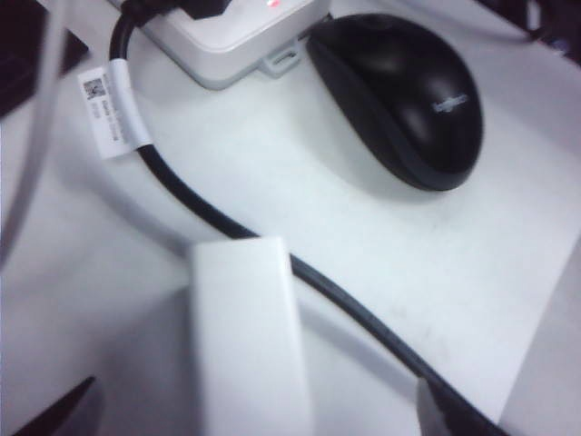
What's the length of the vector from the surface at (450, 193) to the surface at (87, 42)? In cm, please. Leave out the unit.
18.8
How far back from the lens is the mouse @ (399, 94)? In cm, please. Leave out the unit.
18.1
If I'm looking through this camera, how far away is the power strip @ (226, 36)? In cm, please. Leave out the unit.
18.2
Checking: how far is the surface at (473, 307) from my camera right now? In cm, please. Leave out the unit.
18.4
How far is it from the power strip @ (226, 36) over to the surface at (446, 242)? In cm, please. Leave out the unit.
13.7
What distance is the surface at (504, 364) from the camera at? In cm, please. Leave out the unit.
17.6
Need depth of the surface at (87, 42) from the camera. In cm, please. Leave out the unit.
19.3
